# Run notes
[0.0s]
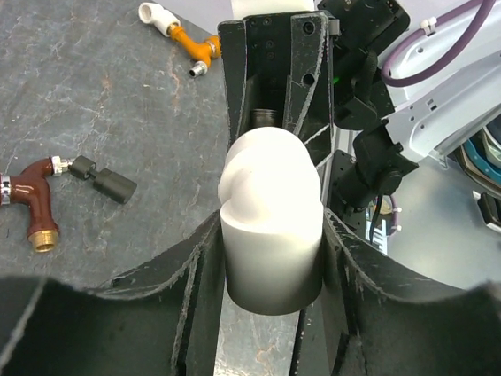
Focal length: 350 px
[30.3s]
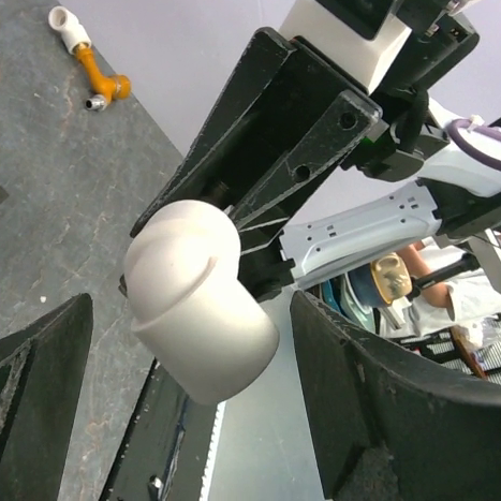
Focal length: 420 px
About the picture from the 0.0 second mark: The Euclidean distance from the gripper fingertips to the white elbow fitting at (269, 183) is 1.5 inches.
